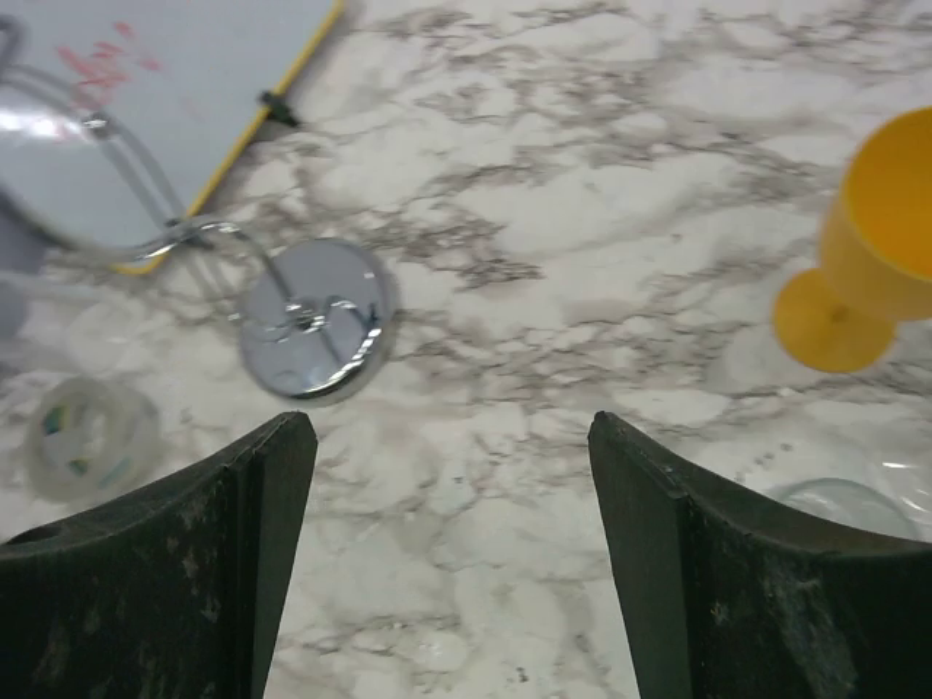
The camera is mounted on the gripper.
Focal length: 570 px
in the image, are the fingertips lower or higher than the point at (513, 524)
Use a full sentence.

In the image, the fingertips appear higher than the point at (513, 524).

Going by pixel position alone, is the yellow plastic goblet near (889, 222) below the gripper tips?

No.

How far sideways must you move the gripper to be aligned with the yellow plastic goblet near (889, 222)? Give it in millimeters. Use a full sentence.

The lateral move that lines the hand up with the yellow plastic goblet near (889, 222) is 223 millimeters to the right.

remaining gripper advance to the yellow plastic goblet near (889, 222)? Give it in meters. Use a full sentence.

The fingertips would draw level with the yellow plastic goblet near (889, 222) after a forward move of 0.158 meters.

